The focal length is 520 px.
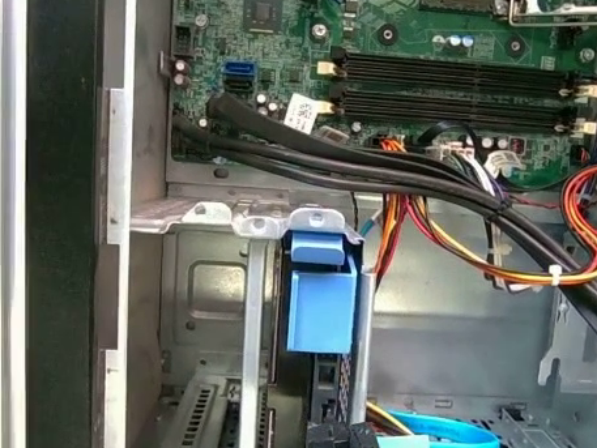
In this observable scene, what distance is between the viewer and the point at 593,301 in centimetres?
22.6

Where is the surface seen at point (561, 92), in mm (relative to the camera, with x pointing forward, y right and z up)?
(295, 152, 76)

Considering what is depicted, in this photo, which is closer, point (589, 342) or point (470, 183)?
point (470, 183)

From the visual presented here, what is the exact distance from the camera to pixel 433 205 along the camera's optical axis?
0.324 meters

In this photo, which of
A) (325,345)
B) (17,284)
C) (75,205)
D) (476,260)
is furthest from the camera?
(17,284)

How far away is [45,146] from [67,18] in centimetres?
3.5

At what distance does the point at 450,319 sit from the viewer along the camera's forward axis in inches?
13.05

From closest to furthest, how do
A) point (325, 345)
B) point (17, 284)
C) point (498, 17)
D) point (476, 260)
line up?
point (325, 345) → point (476, 260) → point (498, 17) → point (17, 284)

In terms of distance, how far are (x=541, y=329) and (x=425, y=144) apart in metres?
0.151

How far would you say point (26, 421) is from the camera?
0.150 metres

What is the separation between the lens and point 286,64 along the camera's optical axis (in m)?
0.293

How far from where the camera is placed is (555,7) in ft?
0.957

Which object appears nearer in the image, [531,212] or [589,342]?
[589,342]

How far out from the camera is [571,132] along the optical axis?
0.979ft

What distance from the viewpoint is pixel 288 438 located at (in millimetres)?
176

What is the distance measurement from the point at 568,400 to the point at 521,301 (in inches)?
2.55

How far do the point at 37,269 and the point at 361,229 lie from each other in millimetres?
167

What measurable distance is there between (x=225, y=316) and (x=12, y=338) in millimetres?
134

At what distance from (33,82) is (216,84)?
159 millimetres

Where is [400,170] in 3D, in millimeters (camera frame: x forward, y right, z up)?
(235, 47, 24)

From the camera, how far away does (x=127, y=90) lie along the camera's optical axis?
0.484 feet

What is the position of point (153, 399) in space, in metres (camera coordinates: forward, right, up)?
(0.283, -0.079, -0.096)

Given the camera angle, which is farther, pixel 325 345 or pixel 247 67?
pixel 247 67
